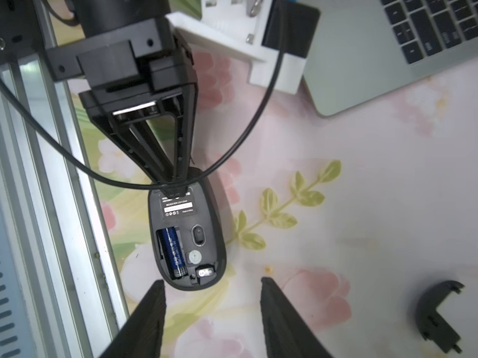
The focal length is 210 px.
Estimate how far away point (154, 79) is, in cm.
11.5
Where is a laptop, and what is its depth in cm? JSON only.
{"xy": [391, 35], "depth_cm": 19.7}
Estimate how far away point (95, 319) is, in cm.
19.9
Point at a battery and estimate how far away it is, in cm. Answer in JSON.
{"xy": [171, 245], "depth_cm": 17.3}
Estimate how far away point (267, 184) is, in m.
0.201
